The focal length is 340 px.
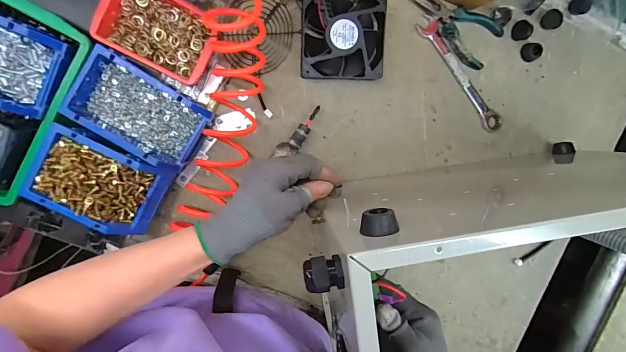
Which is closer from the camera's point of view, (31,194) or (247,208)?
(247,208)

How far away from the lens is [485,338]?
24.00 inches

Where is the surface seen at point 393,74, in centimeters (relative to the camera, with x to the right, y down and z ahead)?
(13.0, -16.4, 54.9)

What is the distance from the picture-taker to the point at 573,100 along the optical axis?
59.0 cm

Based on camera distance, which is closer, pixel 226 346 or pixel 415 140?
pixel 226 346

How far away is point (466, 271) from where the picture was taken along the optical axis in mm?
596

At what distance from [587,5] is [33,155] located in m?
0.845

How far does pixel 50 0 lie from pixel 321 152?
454 mm

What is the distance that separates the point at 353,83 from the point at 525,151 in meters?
0.321

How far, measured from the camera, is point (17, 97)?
416mm

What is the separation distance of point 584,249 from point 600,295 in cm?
8.6

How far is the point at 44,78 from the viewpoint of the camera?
0.422m

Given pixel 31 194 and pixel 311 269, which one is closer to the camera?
pixel 311 269

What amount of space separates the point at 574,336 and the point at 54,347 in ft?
2.736

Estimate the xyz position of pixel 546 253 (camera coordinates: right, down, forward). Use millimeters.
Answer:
(412, 137, 602)

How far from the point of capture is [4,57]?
15.99 inches

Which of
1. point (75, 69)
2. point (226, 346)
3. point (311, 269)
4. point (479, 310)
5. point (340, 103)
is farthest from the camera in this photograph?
point (479, 310)

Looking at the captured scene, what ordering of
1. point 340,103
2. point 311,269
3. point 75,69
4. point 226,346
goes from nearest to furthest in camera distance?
point 311,269 → point 226,346 → point 75,69 → point 340,103

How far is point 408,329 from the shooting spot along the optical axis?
0.343 metres

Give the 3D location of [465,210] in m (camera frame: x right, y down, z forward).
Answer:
(0.258, 0.059, 0.577)

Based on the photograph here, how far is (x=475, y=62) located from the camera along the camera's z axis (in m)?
0.549

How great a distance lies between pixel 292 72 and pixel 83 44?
27.5 centimetres

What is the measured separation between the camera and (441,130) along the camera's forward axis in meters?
0.568
